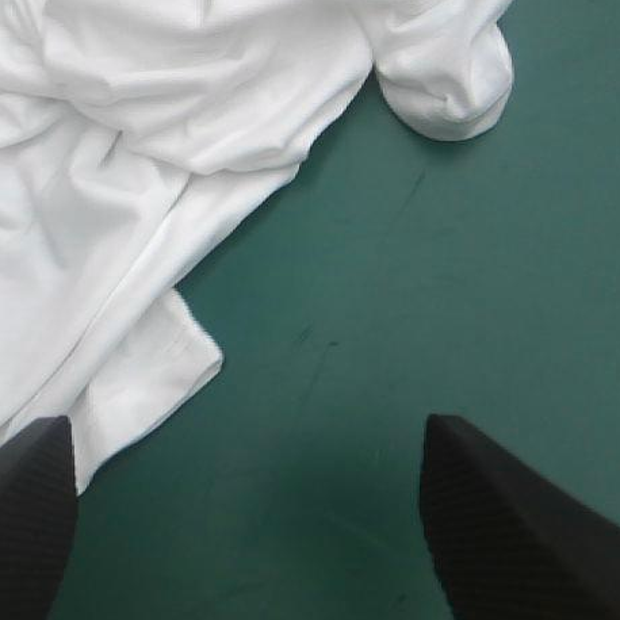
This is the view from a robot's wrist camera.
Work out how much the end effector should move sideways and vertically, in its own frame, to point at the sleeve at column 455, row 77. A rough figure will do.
The sideways and vertical offset from the gripper's axis to the sleeve at column 455, row 77 is 0.09 m to the right and 0.06 m up.
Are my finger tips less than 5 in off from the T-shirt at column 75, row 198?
No
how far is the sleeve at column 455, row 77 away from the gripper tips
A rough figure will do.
From the end effector fingertips to the sleeve at column 455, row 77 it is 0.22 m.
